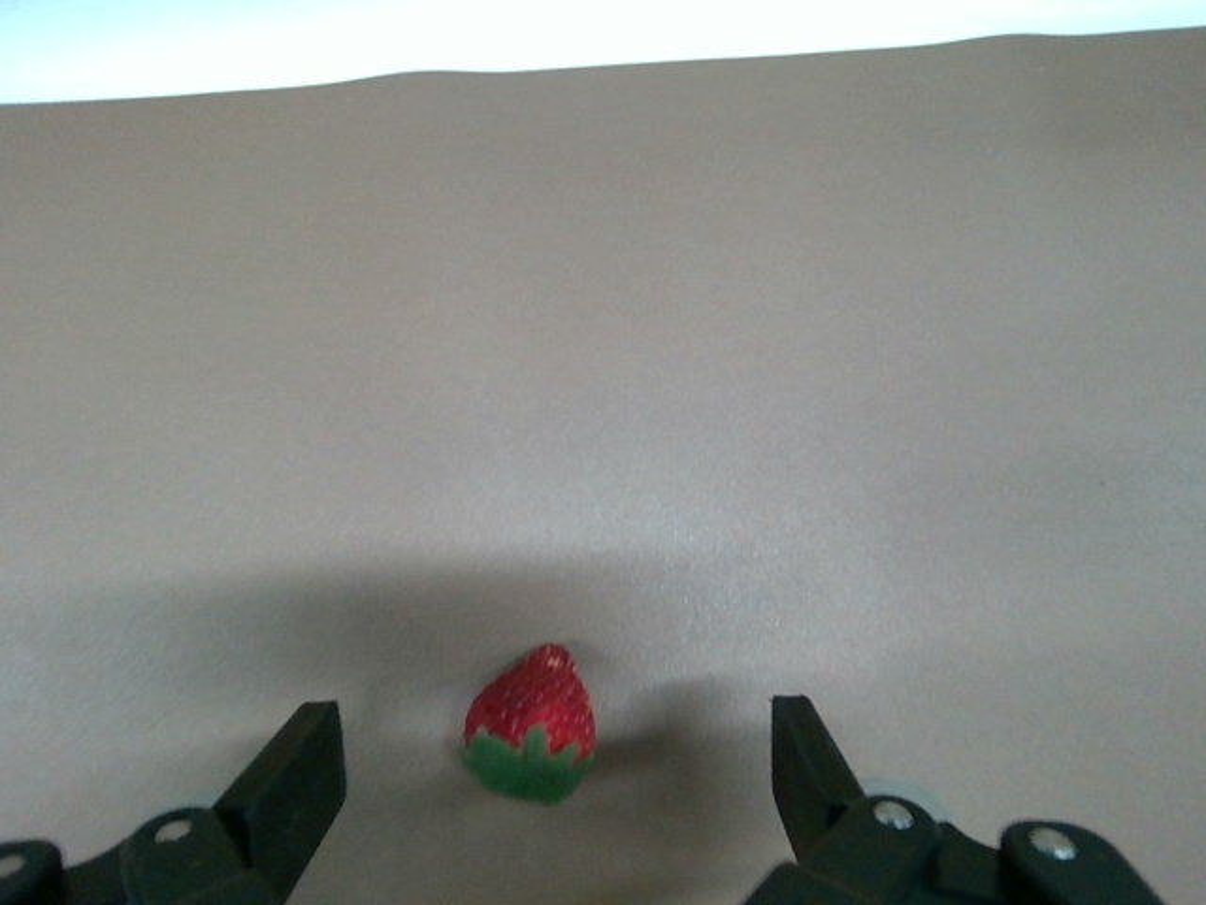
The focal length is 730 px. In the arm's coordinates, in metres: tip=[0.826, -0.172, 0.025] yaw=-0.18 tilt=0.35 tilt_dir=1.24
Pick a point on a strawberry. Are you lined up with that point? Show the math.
Strawberry: pixel (530, 724)
Spot straight below the gripper: (559, 718)
Gap right in the image ≈ -0.007 m
Gap up in the image ≈ -0.001 m
Image right, in the arm's axes = (cos(yaw), sin(yaw)) = (cos(-0.18), sin(-0.18)) = (0.984, -0.179)
Image up, in the arm's axes = (-sin(yaw), cos(yaw)) = (0.179, 0.984)
Move = gap right × image right + gap up × image up = -0.007 × (0.984, -0.179) + (-0.001) × (0.179, 0.984) = (-0.007, 0.000) m
Goal = tip + move = (0.826, -0.172) + (-0.007, 0.000) = (0.819, -0.172) m
Length of the move = √((-0.007)² + 0.000²) = 0.007 m
Lined up (within 0.02 m)? 0.007 < 0.02, so yes
